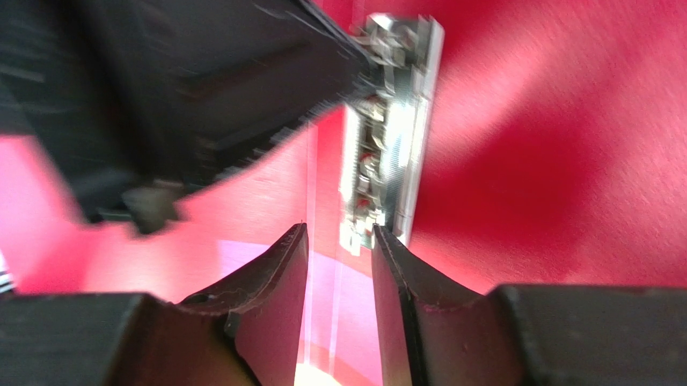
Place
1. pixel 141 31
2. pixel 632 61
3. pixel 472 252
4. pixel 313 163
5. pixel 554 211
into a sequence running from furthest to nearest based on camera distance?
pixel 313 163 > pixel 472 252 > pixel 554 211 > pixel 632 61 > pixel 141 31

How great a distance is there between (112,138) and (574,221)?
133 millimetres

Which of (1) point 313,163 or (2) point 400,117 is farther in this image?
(1) point 313,163

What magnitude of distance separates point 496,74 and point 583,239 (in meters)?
0.061

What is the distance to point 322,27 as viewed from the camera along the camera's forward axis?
0.351 ft

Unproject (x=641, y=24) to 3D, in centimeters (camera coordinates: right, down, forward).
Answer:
(7.8, -4.3, 8.8)

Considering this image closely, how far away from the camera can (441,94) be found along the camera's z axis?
12.2cm

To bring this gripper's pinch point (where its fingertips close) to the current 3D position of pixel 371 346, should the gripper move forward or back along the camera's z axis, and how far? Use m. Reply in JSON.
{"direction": "forward", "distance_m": 0.040}

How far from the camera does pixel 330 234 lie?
0.177 m

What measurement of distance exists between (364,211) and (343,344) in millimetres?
98

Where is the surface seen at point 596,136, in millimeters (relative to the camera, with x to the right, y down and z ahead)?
(76, -16, 101)

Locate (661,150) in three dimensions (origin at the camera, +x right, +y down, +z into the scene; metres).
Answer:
(0.089, -0.011, 0.094)

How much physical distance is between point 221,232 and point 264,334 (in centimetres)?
17.6

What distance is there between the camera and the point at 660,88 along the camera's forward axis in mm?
90

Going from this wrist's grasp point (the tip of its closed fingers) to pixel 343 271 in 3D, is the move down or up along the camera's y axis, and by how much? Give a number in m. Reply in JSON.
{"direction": "down", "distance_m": 0.024}

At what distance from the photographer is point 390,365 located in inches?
3.74

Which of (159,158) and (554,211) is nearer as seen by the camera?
(159,158)

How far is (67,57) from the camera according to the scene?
0.218 ft

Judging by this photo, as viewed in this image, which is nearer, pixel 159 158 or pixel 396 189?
pixel 159 158

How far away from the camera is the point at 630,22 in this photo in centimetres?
8.9

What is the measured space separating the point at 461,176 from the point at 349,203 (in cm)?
4.9

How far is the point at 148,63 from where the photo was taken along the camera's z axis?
0.071 meters

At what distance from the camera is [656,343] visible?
30mm

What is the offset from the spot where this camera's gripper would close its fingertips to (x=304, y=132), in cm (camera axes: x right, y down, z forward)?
(-1.6, -4.5, 1.4)

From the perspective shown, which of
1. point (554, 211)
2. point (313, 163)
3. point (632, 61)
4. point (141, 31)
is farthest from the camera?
point (313, 163)

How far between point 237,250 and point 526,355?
221mm

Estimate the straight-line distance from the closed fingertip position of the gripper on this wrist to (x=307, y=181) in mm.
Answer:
36
